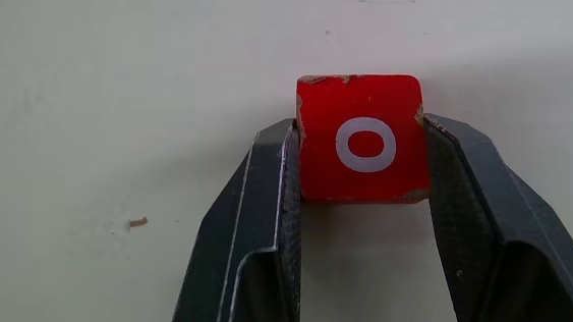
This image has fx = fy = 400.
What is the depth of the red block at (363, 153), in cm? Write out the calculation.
Real size ≈ 3.1 cm
Endpoints: (363, 75), (363, 202)
Size in pixels = 202 - 75 = 127 px
Distance from the camera = focal length × real size / size in pixels = 400 × 3.1 / 127 = 9.8 cm
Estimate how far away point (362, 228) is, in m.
0.10
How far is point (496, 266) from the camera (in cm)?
6.0
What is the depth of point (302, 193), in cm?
9.2
